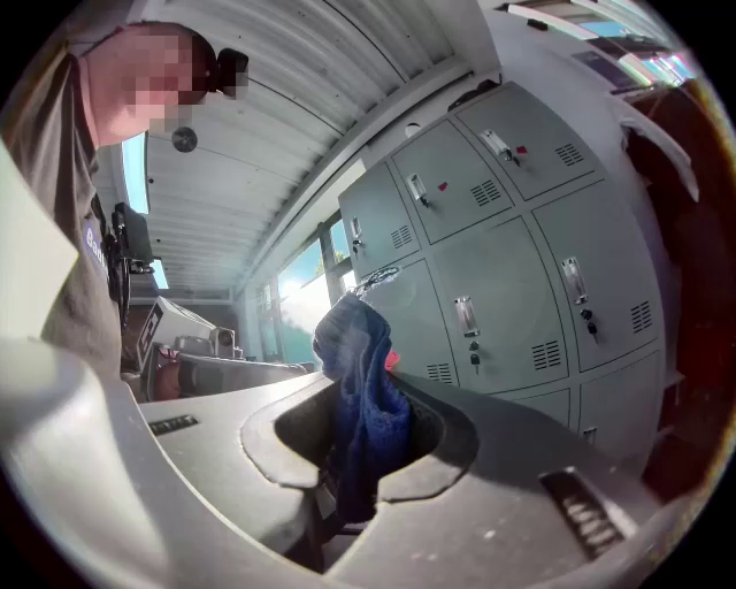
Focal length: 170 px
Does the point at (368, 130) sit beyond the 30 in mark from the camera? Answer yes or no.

Yes.

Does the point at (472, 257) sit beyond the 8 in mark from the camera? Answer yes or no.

Yes.

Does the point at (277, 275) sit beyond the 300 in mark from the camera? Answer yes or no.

No.

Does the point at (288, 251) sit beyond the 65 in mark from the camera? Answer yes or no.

Yes.

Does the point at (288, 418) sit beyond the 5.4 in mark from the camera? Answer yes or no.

No.

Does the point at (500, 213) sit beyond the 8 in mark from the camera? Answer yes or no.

Yes.

